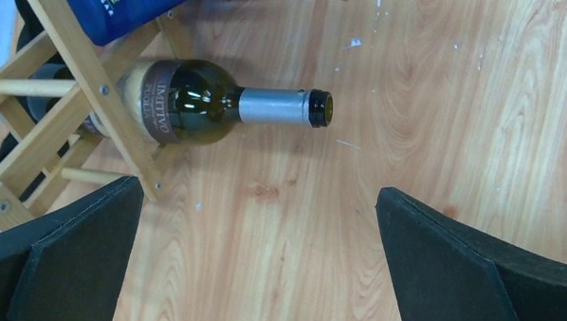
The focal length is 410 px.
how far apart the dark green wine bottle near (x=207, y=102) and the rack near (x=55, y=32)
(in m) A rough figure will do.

about 0.12m

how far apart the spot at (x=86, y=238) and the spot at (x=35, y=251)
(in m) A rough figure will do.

about 0.02m

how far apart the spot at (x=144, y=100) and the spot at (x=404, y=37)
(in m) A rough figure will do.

about 0.23m

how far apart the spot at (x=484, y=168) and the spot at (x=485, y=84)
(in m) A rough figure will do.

about 0.07m

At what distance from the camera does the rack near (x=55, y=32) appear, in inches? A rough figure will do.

about 10in

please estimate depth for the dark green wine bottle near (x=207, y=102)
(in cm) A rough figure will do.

about 32cm

